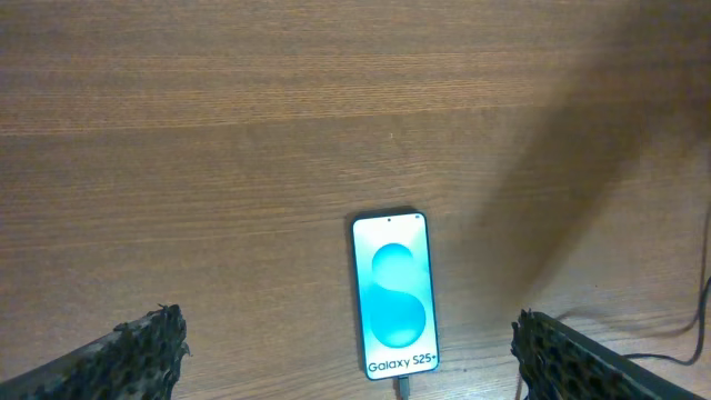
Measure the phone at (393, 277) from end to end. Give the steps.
Actual size ≈ 15.9 cm
Edge pixels: (387, 213), (403, 375)
Size in pixels = sqrt((403 - 387)^2 + (375 - 213)^2) = 163 px
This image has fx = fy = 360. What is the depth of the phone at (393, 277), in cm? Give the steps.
Distance = focal length * actual size / size in pixels = 360 * 15.9 / 163 = 35.1 cm
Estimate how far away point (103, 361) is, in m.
0.069
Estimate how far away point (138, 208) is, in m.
0.323
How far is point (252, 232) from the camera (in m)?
0.340
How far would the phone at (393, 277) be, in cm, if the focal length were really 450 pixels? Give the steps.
Distance = focal length * actual size / size in pixels = 450 * 15.9 / 163 = 43.9 cm
